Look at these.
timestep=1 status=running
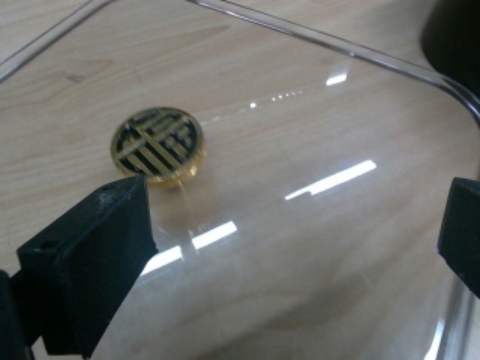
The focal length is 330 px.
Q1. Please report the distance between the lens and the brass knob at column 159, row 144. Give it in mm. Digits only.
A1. 116

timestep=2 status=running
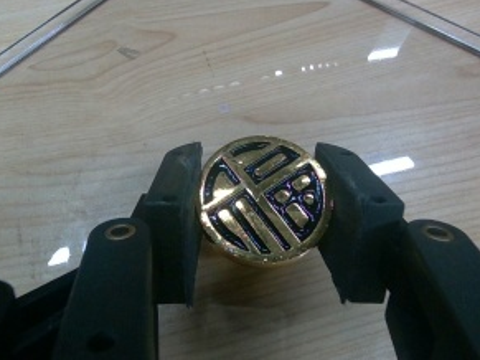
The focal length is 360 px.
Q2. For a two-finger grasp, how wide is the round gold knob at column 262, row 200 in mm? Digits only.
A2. 26

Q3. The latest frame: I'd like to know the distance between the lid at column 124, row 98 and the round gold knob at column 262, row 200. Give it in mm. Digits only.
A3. 89

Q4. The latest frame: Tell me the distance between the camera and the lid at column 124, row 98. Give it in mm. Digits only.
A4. 141

